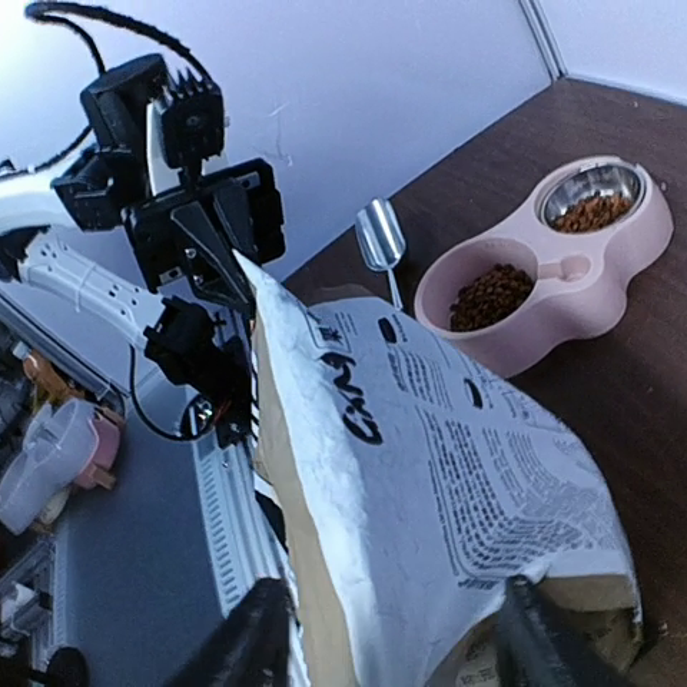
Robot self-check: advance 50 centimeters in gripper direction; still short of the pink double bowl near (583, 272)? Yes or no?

no

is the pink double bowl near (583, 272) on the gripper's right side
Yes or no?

yes

